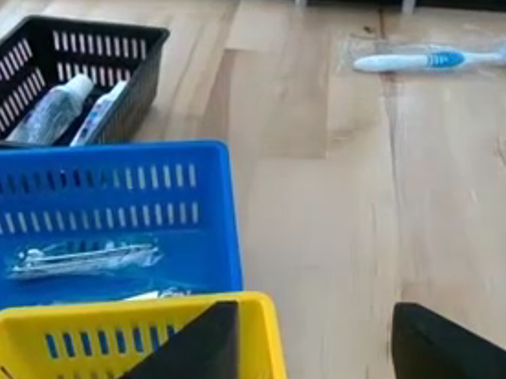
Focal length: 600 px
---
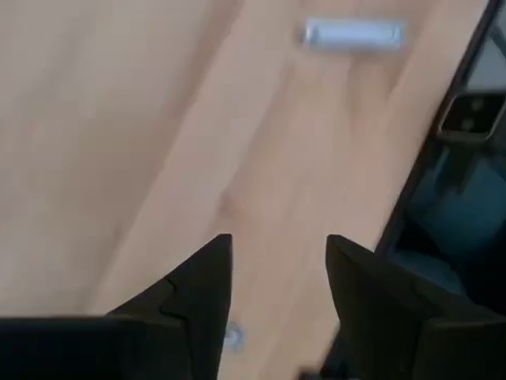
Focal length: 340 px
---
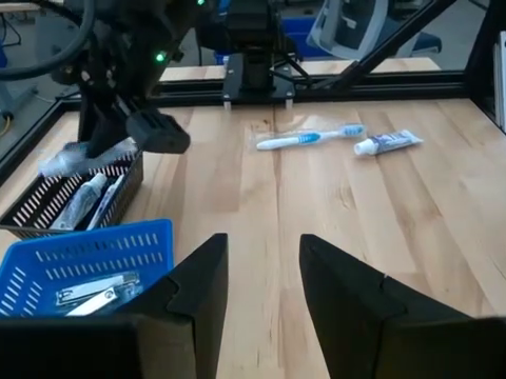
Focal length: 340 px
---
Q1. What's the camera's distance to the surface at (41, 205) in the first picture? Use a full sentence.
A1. Along the camera's viewing axis, the surface at (41, 205) in the first picture is 334 millimetres out.

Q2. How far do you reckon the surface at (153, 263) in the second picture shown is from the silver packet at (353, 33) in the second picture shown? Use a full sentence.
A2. The vector from the surface at (153, 263) in the second picture shown to the silver packet at (353, 33) in the second picture shown has a length of 209 millimetres.

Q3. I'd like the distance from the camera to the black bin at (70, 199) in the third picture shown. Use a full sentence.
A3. Relative to the camera, the black bin at (70, 199) in the third picture shown sits at a depth of 424 millimetres.

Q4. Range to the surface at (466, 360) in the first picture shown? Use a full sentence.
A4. The surface at (466, 360) in the first picture shown sits 77 millimetres from the camera.

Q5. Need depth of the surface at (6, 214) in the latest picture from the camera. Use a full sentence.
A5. The surface at (6, 214) in the latest picture is at a depth of 340 millimetres.

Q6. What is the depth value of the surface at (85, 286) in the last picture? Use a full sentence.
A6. The distance from the camera to the surface at (85, 286) in the last picture is 324 millimetres.

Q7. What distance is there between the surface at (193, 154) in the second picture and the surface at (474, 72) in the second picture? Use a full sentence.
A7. The surface at (474, 72) in the second picture lies at a distance from the surface at (193, 154) in the second picture of about 283 millimetres.

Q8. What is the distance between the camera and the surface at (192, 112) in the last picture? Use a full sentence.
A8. Relative to the camera, the surface at (192, 112) in the last picture sits at a depth of 588 millimetres.

